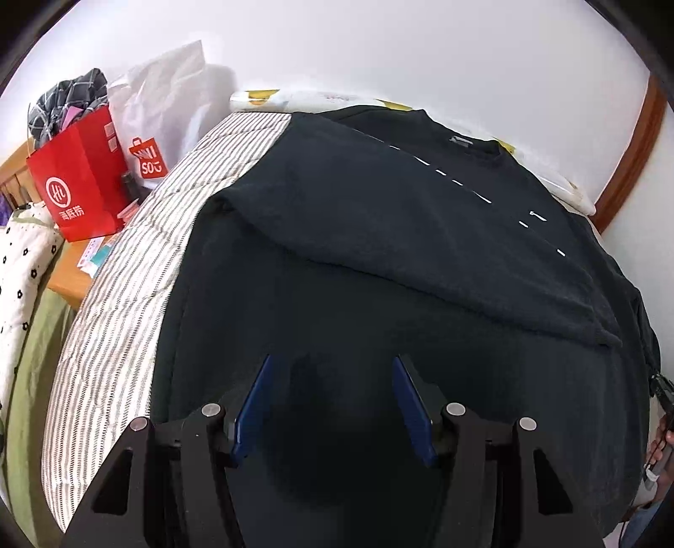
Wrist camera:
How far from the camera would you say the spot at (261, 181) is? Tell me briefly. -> The z-distance from the camera to the spot at (261, 181) is 21.1 centimetres.
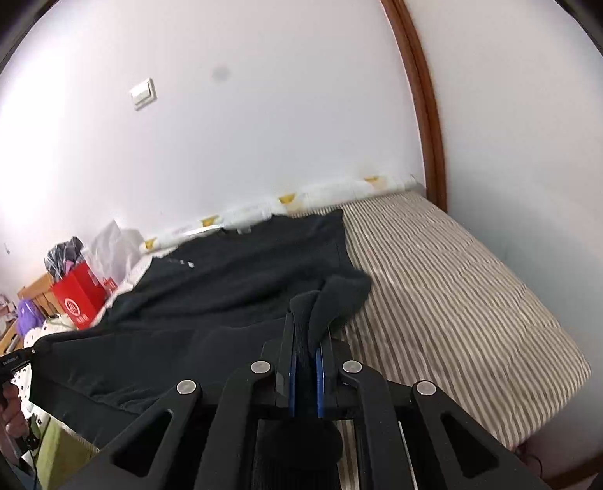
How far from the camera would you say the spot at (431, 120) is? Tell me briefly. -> The z-distance from the camera to the spot at (431, 120) is 57.0 centimetres.
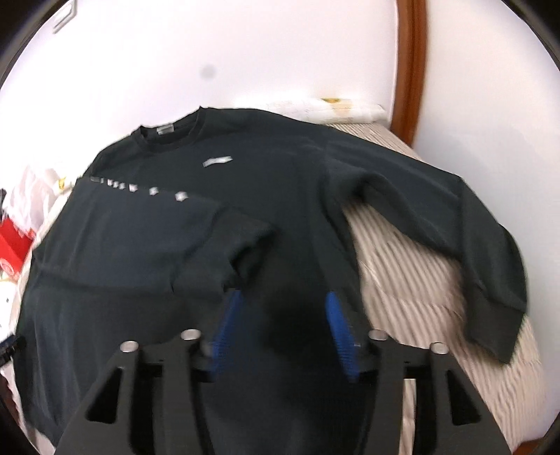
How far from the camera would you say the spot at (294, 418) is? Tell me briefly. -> The z-distance from the camera to the spot at (294, 418) is 10.1 centimetres.
